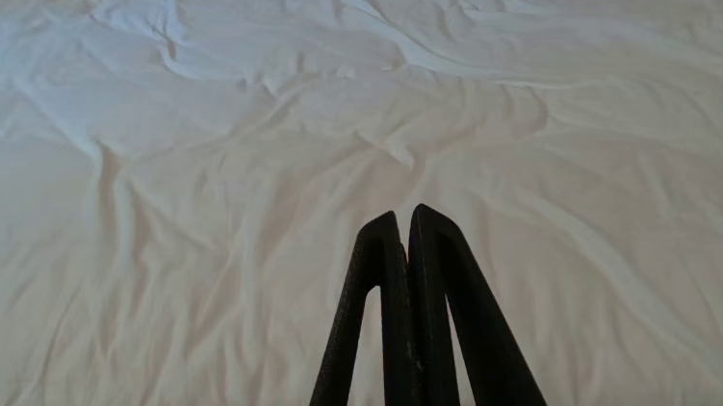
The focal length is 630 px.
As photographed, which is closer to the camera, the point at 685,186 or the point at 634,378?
the point at 634,378

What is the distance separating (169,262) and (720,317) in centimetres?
42.5

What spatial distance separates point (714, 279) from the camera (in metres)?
0.485

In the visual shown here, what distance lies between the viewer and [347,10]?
90.6 centimetres

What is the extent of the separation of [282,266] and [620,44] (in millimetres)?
554

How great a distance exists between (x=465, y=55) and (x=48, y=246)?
525 mm

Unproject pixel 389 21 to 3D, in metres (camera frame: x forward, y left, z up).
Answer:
(0.876, -0.036, 0.245)

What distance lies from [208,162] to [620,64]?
49.7 centimetres

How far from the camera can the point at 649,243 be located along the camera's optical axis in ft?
1.690

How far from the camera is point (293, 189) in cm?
57.4

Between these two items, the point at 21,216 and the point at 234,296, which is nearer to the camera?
the point at 234,296

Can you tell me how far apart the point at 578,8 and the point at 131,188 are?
65.8 centimetres

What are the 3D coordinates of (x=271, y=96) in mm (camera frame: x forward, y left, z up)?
(717, 102, 119)

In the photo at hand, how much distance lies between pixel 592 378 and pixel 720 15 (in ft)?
2.138

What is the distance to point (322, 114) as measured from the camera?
68.6 cm

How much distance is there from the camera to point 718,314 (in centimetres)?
46.1

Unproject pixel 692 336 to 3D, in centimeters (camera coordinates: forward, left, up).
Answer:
(45.0, -24.1, -9.7)

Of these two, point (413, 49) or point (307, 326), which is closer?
point (307, 326)

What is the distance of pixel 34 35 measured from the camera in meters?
0.845

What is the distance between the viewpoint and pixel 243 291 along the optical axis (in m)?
0.478

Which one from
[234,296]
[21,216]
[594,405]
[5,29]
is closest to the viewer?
[594,405]

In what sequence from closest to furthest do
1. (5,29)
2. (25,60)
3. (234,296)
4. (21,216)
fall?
(234,296) < (21,216) < (25,60) < (5,29)

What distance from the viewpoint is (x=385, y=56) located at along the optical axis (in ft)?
2.608
